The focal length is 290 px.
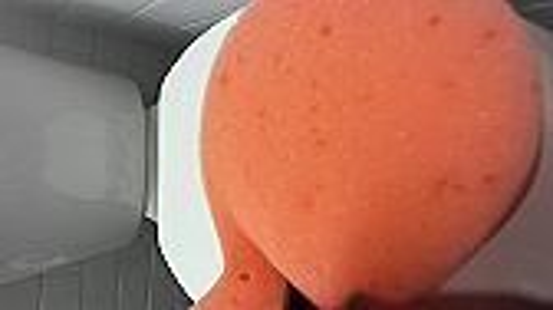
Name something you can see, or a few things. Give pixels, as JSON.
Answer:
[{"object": "sponge", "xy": [370, 143]}, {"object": "lid", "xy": [172, 206]}]

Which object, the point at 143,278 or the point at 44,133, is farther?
the point at 143,278

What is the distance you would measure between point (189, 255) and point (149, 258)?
45.0cm

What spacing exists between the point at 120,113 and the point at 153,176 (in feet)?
0.37

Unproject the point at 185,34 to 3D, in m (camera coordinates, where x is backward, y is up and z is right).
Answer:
(-0.639, 0.274, -0.184)

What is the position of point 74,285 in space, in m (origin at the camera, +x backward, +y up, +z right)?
(-0.655, -0.293, -0.447)

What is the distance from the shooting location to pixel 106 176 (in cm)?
44.2

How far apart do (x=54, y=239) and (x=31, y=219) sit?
0.161ft

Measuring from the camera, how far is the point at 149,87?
2.322 feet

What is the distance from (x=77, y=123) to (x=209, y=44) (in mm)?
228

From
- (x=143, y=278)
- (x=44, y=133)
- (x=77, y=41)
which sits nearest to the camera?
(x=44, y=133)

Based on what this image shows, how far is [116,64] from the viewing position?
2.132 ft

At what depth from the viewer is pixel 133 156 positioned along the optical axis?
461 mm

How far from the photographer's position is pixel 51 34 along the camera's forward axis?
562 millimetres

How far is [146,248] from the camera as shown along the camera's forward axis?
2.501 feet

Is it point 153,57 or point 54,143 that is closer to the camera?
point 54,143

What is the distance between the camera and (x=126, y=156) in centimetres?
45.6

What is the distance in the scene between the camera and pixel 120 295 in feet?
2.41
